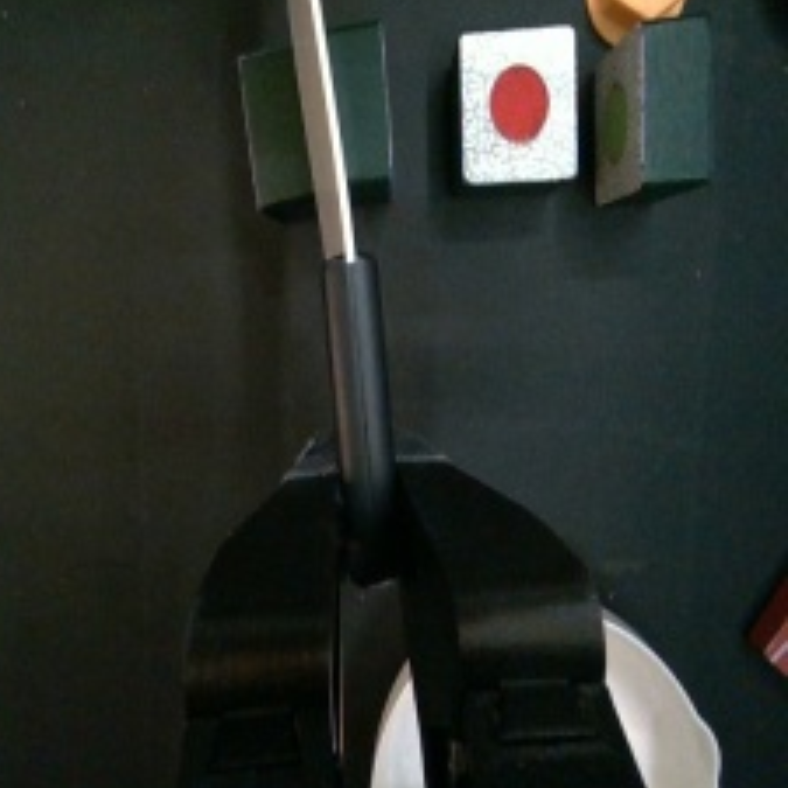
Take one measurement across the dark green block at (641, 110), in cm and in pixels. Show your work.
Actual span ≈ 3.2 cm
Edge pixels: (597, 110), (709, 110)
Span in the image = 709 - 597 = 112 px
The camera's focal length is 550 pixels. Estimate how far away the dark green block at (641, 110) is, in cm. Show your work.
Distance = focal length × actual span / span in the image = 550 × 3.2 / 112 = 15.7 cm
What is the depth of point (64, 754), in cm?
20.5
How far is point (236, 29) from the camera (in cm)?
19.3
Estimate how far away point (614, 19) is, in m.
0.178
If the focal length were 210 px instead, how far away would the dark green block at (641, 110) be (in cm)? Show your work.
Distance = focal length × actual span / span in the image = 210 × 3.2 / 112 = 6.0 cm
